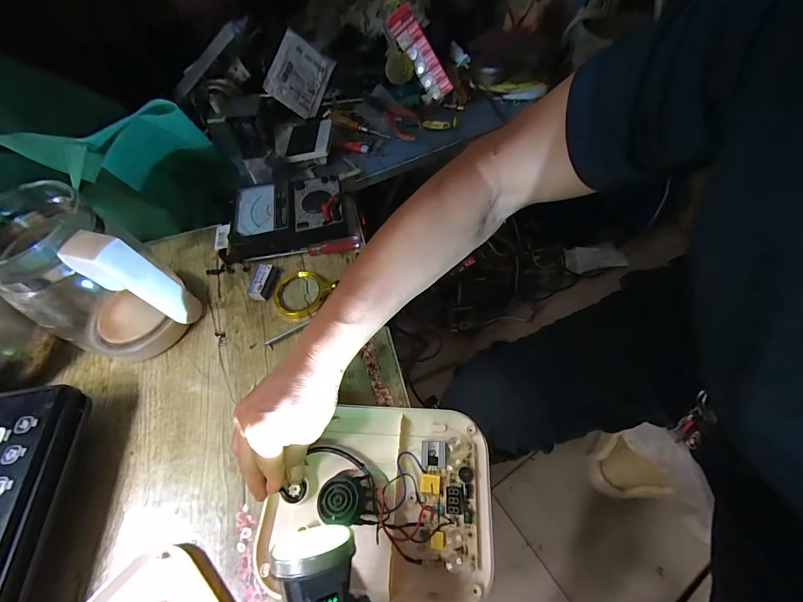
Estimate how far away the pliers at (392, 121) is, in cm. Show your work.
Edges: (372, 95), (412, 140)
True span parallel to the image plane ≈ 12.3 cm
Span in the image = √((412 − 372)² + (140 − 95)²) = 60 px
Focal length ≈ 360 px
Depth = focal length × true span / span in the image = 360 × 12.3 / 60 = 73.8 cm
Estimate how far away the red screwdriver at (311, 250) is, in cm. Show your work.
Edges: (246, 261), (362, 240)
True span parallel to the image plane ≈ 17.5 cm
Span in the image = √((362 − 246)² + (261 − 240)²) = 118 px
Depth = focal length × true span / span in the image = 360 × 17.5 / 118 = 53.4 cm
